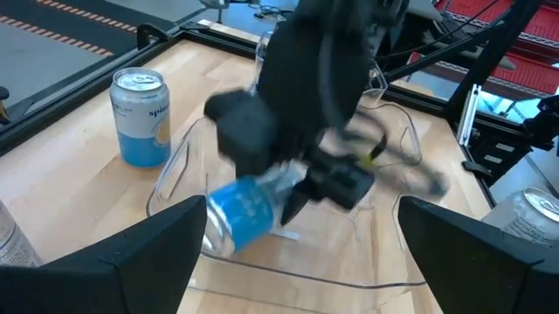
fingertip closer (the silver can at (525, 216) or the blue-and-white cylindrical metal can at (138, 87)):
blue-and-white cylindrical metal can
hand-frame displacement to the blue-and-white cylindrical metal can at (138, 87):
17.7 cm left, then 2.3 cm up, then 23.7 cm forward
